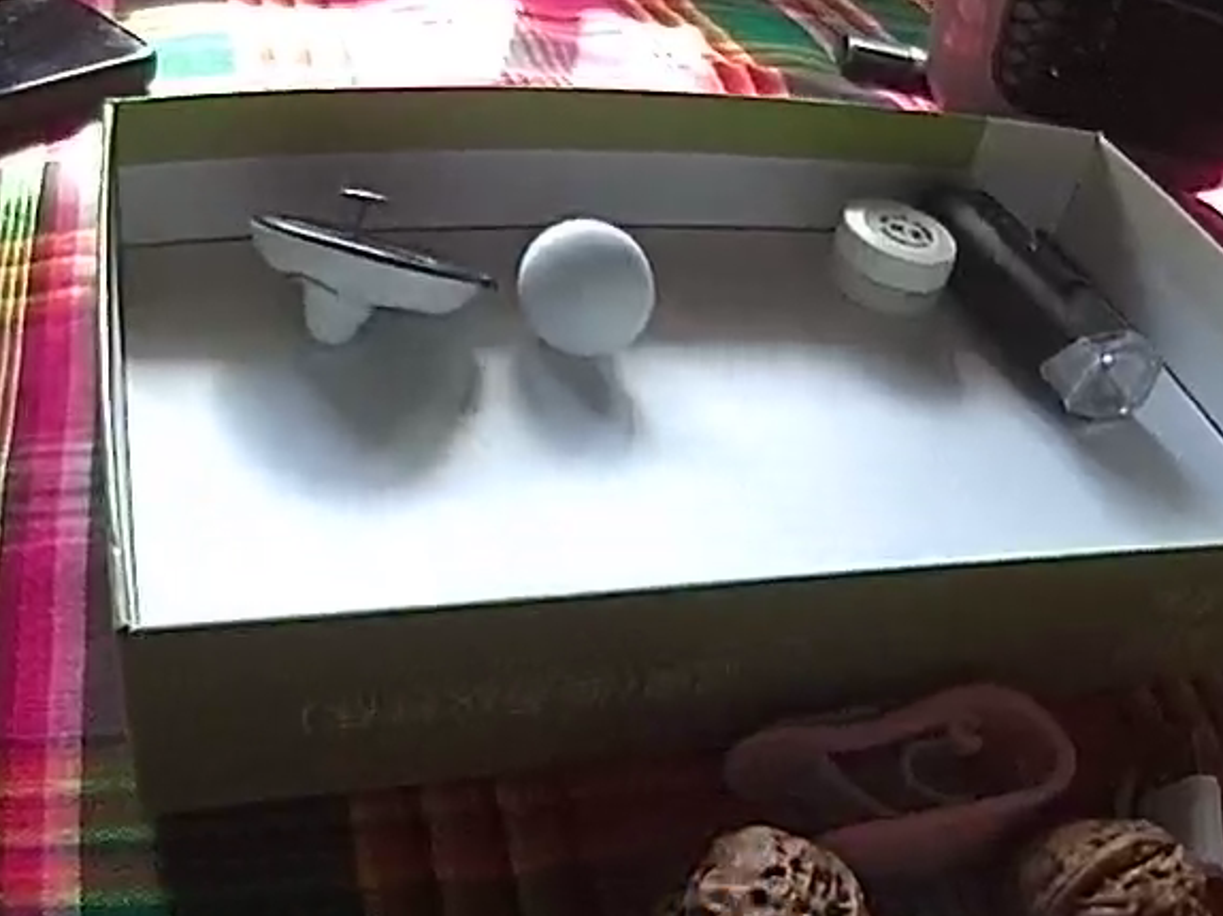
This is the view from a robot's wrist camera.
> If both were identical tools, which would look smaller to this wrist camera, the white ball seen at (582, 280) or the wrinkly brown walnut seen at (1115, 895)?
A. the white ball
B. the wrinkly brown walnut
A
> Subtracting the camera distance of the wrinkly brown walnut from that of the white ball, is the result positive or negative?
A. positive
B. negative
A
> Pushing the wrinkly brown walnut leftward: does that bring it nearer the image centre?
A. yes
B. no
A
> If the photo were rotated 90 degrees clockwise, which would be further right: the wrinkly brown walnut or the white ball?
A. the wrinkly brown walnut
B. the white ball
B
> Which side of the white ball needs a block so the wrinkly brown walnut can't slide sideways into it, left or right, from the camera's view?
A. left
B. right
B
